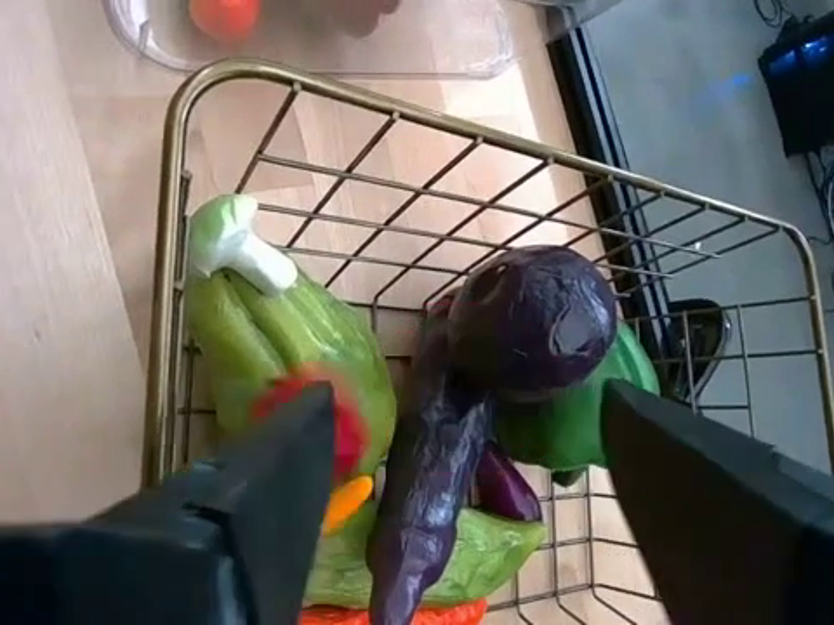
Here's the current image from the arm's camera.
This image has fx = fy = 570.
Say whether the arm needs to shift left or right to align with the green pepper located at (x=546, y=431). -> Pretty sure it's right.
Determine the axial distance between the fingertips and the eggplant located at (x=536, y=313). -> 10.2cm from the fingertips.
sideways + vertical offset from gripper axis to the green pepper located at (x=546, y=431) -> Shift 5.2cm right and 9.0cm down.
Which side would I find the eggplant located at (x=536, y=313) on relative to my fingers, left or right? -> Going by the photo, right.
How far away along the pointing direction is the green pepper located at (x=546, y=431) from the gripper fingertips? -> 13.3cm in the pointing direction.
